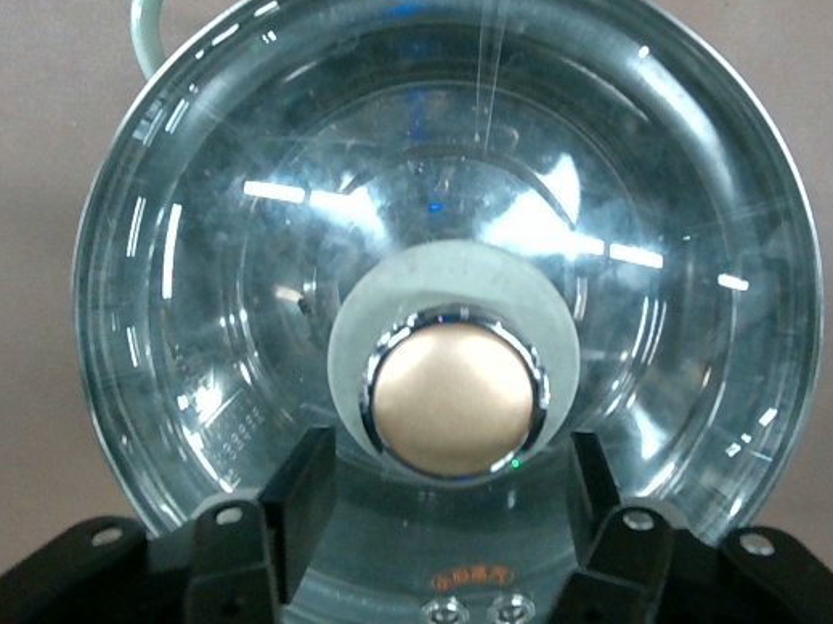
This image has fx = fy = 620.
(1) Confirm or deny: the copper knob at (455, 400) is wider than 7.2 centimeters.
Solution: No
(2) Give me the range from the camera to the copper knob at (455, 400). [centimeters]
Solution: ~14.4 centimeters
